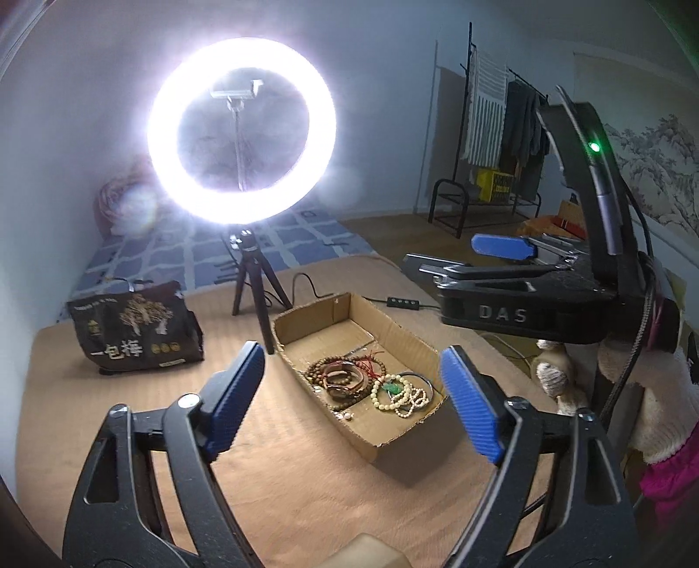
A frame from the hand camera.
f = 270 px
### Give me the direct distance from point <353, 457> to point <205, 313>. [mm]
~398 mm.

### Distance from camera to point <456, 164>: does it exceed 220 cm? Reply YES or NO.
NO.

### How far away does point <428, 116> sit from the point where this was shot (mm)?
~1845 mm.

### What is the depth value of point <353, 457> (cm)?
~28.5 cm.

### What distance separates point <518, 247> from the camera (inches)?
~7.2 in.

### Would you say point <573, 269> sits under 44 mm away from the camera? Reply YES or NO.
NO.

